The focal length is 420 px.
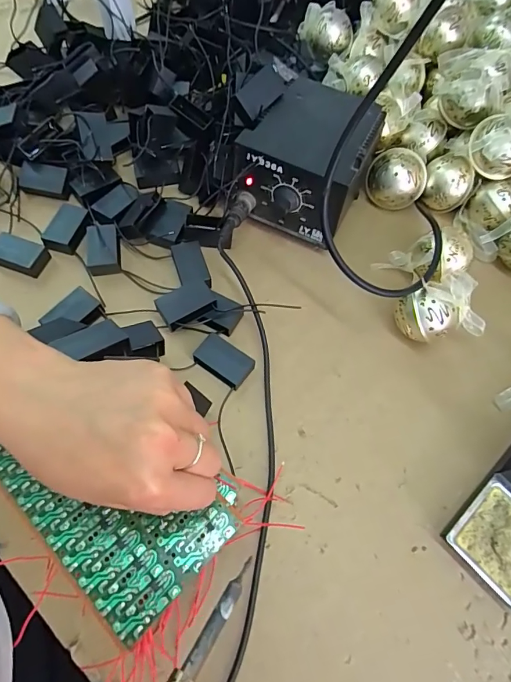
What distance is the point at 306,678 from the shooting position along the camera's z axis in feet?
0.94

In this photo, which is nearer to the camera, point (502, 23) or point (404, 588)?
point (404, 588)

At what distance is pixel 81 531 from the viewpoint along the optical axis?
0.26m

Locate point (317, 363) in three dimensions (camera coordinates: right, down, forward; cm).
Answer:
(5.7, 2.1, 38.7)

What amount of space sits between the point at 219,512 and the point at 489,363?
0.29 m

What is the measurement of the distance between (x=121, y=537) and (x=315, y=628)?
0.16 metres

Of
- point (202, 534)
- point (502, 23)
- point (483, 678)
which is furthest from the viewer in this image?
point (502, 23)

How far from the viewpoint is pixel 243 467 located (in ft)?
1.11

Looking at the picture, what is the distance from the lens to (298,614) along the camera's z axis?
30.1 centimetres

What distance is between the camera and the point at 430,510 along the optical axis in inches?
13.26

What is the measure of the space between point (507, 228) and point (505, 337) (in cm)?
10.9

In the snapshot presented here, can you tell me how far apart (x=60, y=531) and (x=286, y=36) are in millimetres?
598

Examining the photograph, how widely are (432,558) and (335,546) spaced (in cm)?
7.6

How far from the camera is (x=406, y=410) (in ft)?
1.22

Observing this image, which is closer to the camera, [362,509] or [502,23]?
[362,509]

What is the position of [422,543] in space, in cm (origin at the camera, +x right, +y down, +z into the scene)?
(13.1, 15.8, 32.6)

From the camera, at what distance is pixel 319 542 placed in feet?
1.05

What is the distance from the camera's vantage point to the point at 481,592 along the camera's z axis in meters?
0.31

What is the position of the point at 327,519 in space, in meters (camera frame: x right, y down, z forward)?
(0.057, 0.141, 0.330)

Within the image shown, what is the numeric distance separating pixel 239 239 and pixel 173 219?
71mm

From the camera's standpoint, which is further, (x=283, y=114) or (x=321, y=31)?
(x=321, y=31)

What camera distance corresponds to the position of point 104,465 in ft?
0.62

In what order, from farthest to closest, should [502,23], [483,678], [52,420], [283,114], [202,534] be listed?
[502,23] > [283,114] > [483,678] > [202,534] > [52,420]
